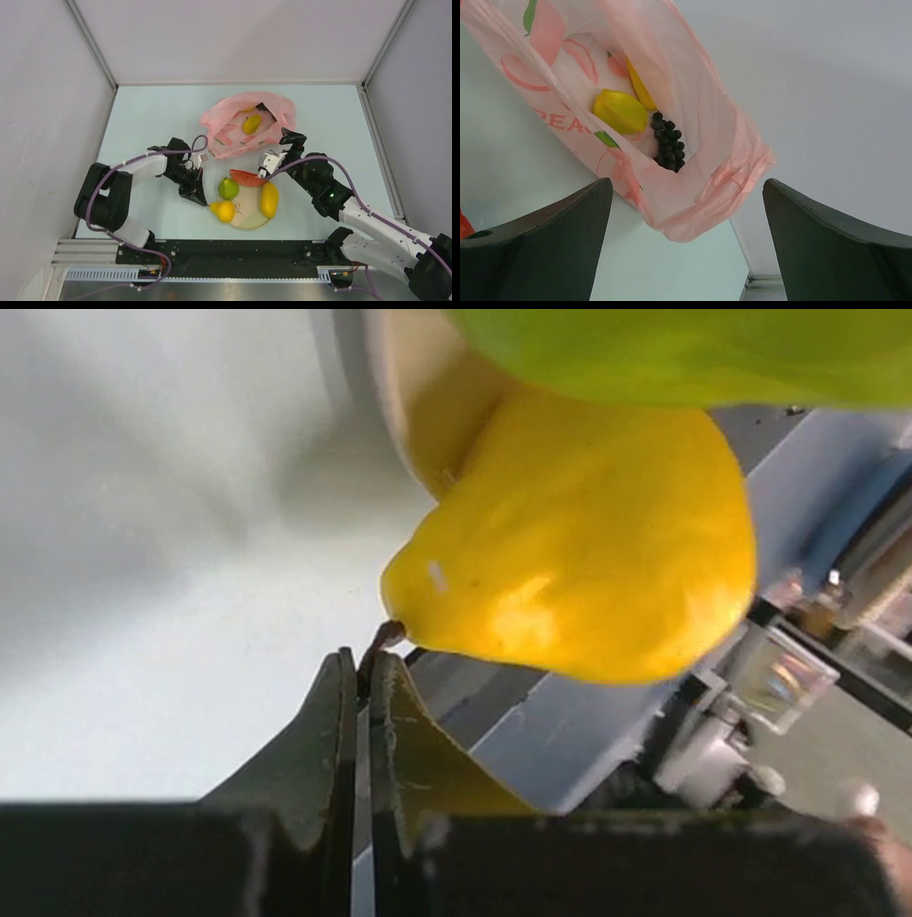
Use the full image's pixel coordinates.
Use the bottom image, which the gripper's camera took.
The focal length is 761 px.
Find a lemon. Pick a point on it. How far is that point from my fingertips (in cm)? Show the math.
Where the fingertips would meet: at (364, 671), depth ≈ 14.9 cm
Lemon: at (580, 566), depth ≈ 15.9 cm
Ahead = object depth - fingertip depth = 15.9 - 14.9 = 1.0 cm
Right of the fingertips ≈ 4.5 cm
Down from the fingertips ≈ -2.1 cm
Distance = √(ahead² + right² + down²) = √(1.0² + 4.5² + (-2.1)²) = 5.1 cm
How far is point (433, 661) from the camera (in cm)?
28.5
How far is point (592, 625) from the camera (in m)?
0.163
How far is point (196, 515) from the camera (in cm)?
15.4
